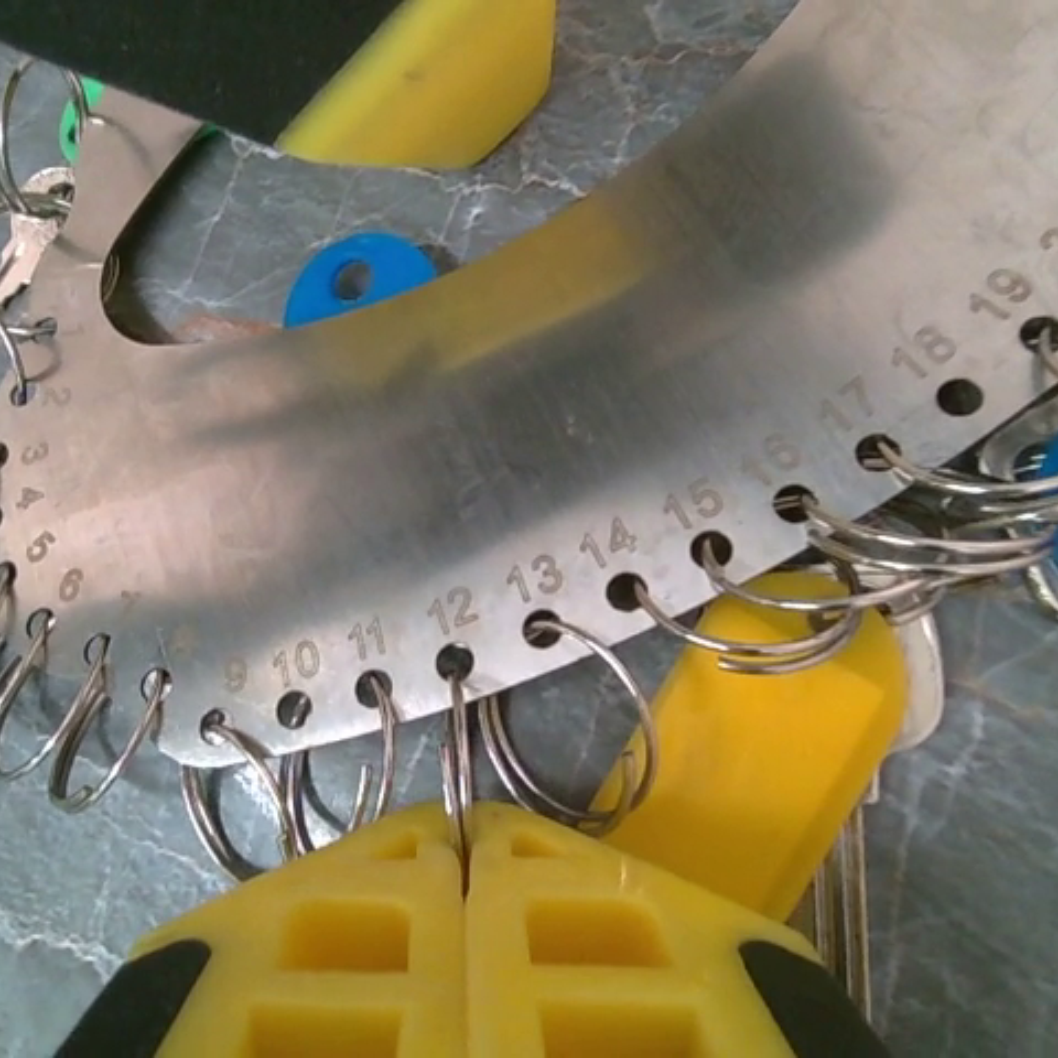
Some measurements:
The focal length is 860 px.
Input: To find the blue key at pixel (x=362, y=270) in the image after spotting the yellow key at pixel (x=774, y=759), should I look right or left?
1. left
2. right
Output: 1.
Input: If the yellow key at pixel (x=774, y=759) were dragged vertically to the bottom of the photo, would the bottom-right quarter contain it?
1. yes
2. no
Output: 1.
Input: If the image is read out row by row starting from the top, is the yellow key at pixel (x=774, y=759) reached before the blue key at pixel (x=362, y=270)?
1. no
2. yes
Output: 1.
Input: Sweeping your gaze up the frame from its lower edge, which would you notice first, the yellow key at pixel (x=774, y=759) or the blue key at pixel (x=362, y=270)?
1. the yellow key
2. the blue key
Output: 1.
Input: Moving sideways, through which edge could the blue key at pixel (x=362, y=270) leave the frame only after the longer trip: right or left?
1. left
2. right
Output: 2.
